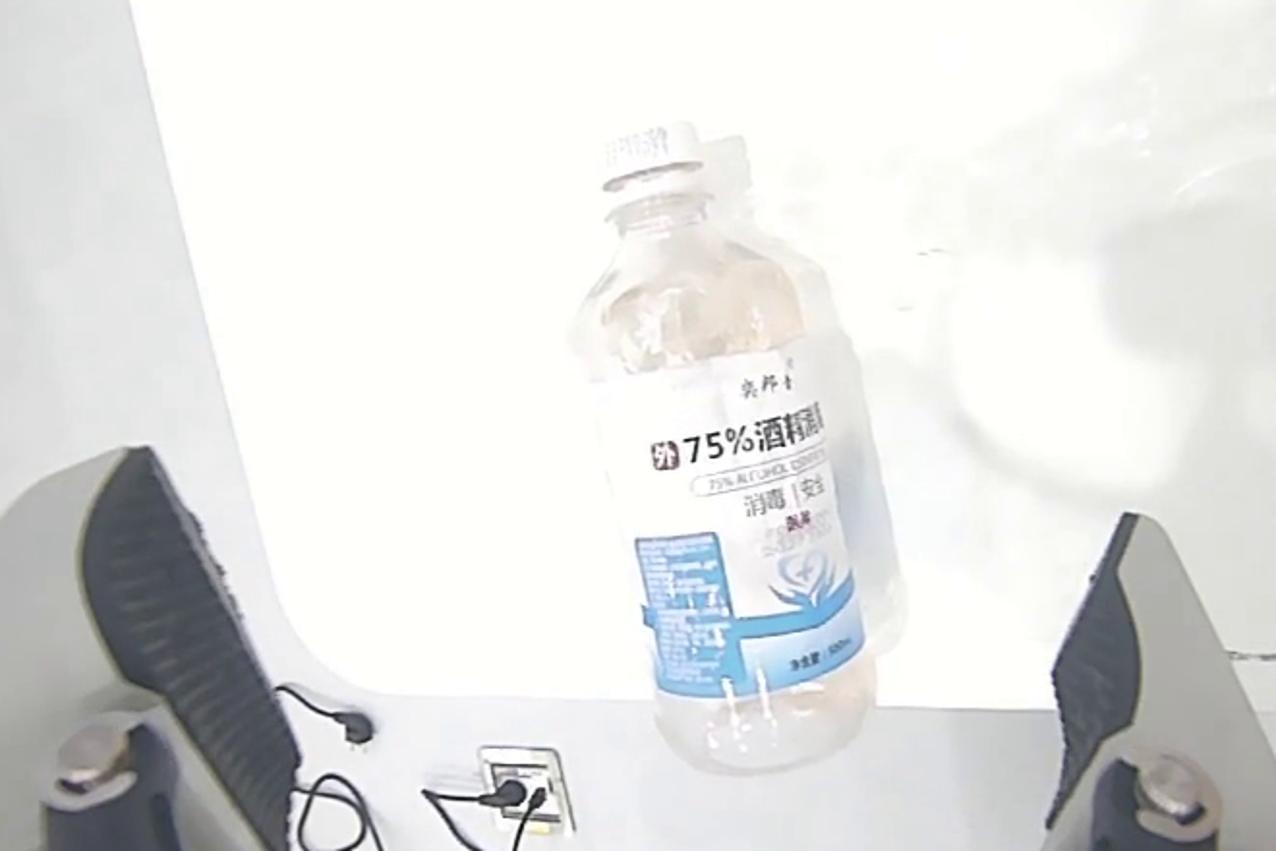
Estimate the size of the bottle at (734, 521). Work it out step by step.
Actual size ≈ 17.6 cm
Endpoints: (648, 130), (789, 766)
Size in the image = √((789 - 648)² + (766 - 130)²) = 651 px
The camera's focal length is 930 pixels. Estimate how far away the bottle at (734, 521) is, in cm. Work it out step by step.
Distance = focal length × actual size / size in the image = 930 × 17.6 / 651 = 25.1 cm
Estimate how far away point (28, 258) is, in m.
1.286
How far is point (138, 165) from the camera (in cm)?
116.9
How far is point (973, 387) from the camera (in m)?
0.269
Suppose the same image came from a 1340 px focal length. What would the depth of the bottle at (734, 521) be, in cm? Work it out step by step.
Distance = focal length × actual size / size in the image = 1340 × 17.6 / 651 = 36.2 cm
